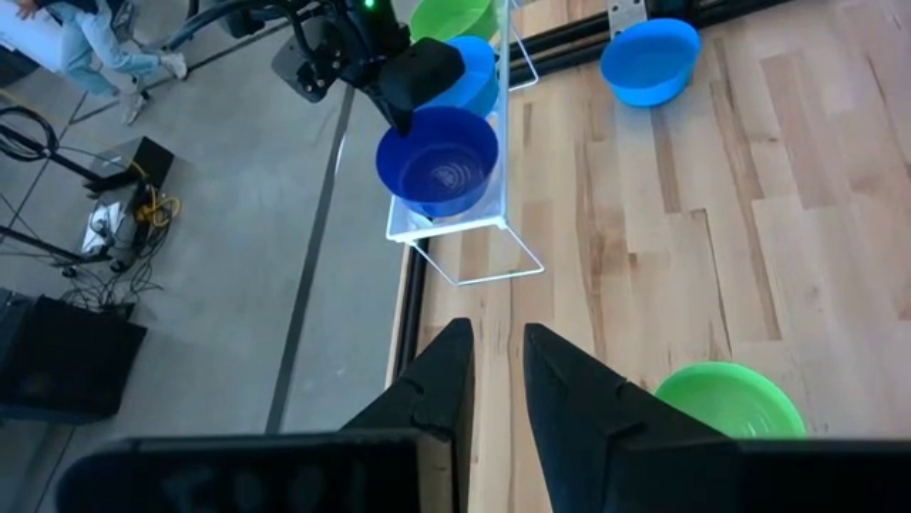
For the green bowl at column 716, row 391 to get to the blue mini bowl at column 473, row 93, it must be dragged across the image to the left.
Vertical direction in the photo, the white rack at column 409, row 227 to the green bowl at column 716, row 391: down.
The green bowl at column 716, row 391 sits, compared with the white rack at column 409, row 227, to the right in the photo.
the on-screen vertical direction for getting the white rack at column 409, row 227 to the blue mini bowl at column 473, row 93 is up
